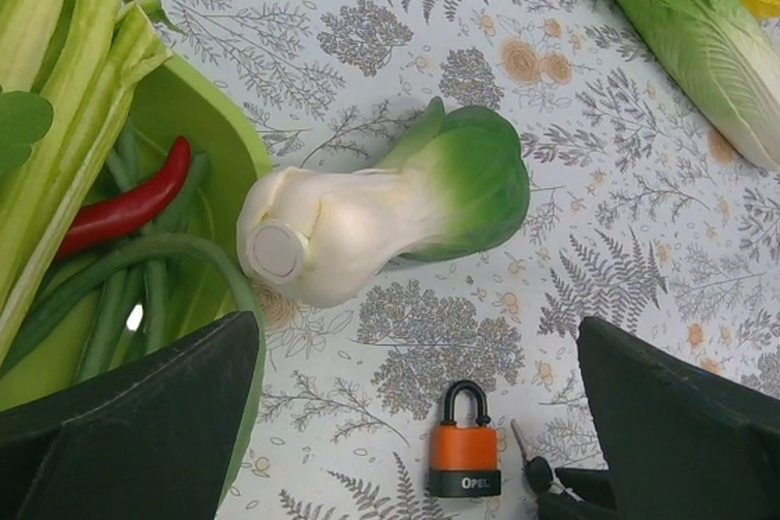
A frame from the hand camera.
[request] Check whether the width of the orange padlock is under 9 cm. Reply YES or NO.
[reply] YES.
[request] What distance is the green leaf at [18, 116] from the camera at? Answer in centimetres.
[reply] 17.9 cm.
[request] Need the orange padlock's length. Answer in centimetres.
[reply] 7.2 cm.
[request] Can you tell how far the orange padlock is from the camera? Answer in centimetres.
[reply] 33.7 cm.
